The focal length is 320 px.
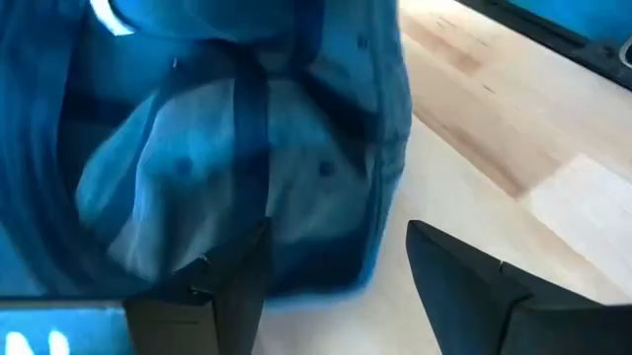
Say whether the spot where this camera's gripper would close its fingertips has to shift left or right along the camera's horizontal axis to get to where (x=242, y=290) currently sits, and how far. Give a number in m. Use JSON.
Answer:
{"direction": "left", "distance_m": 0.027}

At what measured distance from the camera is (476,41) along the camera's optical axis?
0.204 metres

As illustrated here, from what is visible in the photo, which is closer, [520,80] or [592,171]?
[592,171]

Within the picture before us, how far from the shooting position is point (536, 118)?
0.167 meters

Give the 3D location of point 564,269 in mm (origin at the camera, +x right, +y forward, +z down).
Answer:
(100, 128, 36)

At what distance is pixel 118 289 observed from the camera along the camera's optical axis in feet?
0.441

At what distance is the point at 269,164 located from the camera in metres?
0.135

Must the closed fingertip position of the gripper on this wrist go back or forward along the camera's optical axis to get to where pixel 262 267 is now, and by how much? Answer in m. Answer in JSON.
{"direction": "back", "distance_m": 0.021}

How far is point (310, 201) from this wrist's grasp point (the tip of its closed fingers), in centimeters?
3.0

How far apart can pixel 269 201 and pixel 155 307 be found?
0.094 meters

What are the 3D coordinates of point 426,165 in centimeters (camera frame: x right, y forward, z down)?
(5.4, 16.2, -0.8)

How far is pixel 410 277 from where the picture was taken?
0.442 feet

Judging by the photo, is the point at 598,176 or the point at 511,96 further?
the point at 511,96

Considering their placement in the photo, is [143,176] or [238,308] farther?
[143,176]

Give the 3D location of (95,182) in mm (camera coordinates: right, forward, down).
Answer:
(-106, 150, 1)

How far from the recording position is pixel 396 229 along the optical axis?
0.146 metres

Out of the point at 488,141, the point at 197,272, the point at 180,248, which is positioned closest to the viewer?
the point at 197,272

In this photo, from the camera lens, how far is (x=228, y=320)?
0.212 ft

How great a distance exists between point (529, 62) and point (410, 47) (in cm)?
7.1

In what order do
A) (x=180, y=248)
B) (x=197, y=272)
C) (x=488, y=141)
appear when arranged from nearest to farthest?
(x=197, y=272), (x=180, y=248), (x=488, y=141)

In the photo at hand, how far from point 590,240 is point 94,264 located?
0.702 ft

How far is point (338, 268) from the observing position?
135mm

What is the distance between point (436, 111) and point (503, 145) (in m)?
0.038

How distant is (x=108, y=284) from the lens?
0.136m

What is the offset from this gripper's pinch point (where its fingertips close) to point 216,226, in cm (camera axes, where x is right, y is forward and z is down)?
(-5.2, 2.3, 0.0)

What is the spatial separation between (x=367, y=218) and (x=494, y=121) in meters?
0.092

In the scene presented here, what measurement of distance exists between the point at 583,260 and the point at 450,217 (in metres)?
0.053
